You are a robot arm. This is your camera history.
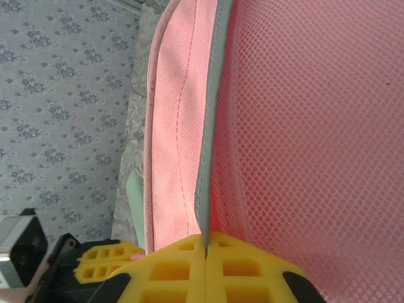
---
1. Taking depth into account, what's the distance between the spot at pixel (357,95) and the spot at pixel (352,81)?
0.6 centimeters
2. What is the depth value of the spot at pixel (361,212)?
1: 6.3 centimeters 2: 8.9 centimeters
2
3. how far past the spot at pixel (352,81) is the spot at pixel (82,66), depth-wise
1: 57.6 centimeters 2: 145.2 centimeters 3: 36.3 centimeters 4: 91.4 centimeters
1
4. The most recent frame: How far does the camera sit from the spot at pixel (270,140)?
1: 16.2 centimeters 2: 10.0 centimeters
2
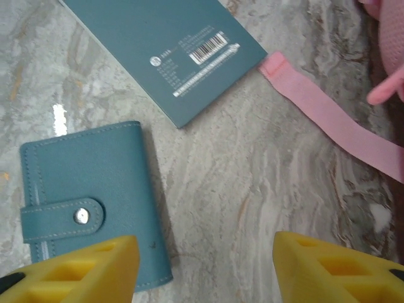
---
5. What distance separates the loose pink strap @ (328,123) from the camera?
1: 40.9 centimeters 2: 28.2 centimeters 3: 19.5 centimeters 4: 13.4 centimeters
3
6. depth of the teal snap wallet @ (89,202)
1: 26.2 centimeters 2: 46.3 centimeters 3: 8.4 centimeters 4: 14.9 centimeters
4
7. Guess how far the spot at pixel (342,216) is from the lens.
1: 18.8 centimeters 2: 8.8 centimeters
1
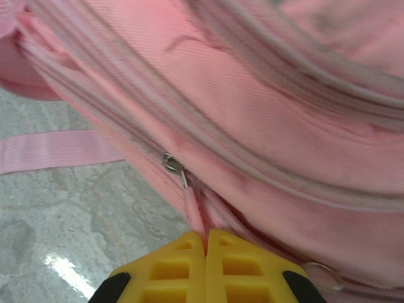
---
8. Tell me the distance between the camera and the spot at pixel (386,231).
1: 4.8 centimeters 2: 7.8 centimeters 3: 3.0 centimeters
2
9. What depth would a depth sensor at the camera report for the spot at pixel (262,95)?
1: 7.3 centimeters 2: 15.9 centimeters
1
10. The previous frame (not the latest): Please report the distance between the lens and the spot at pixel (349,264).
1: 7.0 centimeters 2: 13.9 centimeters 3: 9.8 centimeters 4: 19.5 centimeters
1
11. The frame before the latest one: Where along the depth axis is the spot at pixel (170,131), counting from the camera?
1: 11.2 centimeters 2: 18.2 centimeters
2
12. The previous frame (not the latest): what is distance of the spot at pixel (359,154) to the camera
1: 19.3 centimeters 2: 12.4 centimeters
1
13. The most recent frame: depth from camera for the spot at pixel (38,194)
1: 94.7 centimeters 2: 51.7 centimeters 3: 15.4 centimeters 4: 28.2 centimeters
3
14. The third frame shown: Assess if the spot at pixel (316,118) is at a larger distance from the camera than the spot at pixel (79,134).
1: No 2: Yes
1
